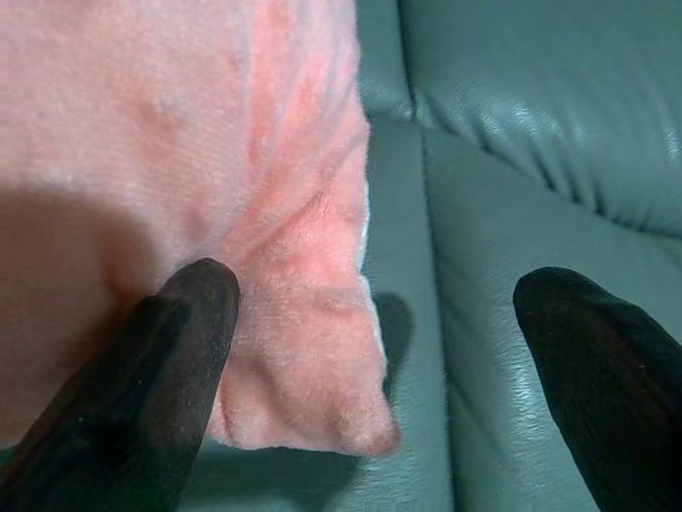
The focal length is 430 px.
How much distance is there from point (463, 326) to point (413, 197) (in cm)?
6.1

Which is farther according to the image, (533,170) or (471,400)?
(533,170)

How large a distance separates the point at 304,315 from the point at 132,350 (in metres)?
0.048

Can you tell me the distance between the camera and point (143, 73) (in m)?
0.068

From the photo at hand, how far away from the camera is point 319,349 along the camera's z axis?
0.348 feet

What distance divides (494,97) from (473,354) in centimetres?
13.9

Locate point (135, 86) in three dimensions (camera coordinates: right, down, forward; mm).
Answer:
(-33, -27, 68)

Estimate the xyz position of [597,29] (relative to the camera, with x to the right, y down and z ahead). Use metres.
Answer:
(0.157, -0.138, 0.261)

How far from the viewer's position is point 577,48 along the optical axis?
9.97 inches

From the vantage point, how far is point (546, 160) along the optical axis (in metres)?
0.238

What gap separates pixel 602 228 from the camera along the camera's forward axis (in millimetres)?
246

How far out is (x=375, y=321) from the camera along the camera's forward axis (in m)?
0.121

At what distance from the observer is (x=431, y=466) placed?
0.161 m

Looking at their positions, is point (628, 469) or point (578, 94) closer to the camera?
point (628, 469)

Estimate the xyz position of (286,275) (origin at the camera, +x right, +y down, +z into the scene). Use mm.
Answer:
(-14, 5, 108)

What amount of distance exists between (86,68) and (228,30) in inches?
1.01

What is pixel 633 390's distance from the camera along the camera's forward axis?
0.211ft

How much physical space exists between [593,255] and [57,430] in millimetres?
245

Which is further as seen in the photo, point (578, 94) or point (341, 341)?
point (578, 94)

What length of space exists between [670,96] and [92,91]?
1.052 ft

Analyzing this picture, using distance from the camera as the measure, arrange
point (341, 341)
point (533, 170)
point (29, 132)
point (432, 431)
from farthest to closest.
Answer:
point (533, 170), point (432, 431), point (341, 341), point (29, 132)

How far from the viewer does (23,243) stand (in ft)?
0.219

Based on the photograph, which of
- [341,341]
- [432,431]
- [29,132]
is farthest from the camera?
[432,431]
